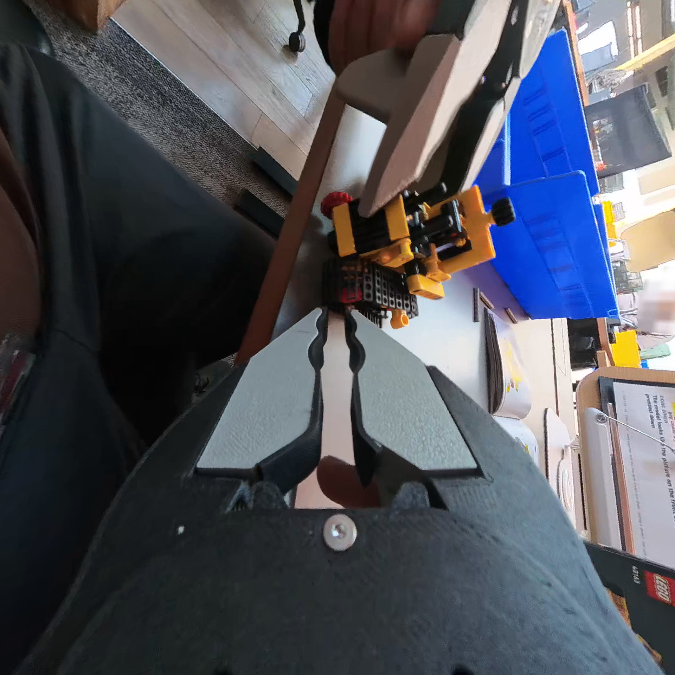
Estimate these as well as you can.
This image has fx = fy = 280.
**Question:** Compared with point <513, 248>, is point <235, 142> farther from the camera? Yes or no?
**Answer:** yes

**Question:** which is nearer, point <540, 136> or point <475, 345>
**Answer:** point <475, 345>

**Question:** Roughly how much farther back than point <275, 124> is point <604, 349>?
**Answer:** 17.3 in

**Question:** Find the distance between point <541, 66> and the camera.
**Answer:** 12.7 in

